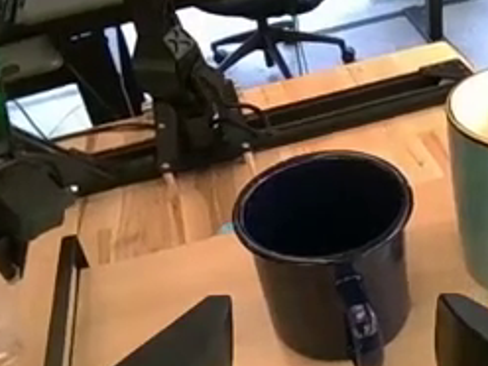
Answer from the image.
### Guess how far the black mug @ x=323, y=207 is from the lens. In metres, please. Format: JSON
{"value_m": 0.411}

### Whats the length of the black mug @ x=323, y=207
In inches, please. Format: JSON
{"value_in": 5.0}

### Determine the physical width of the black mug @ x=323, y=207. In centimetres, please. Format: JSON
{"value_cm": 8.4}

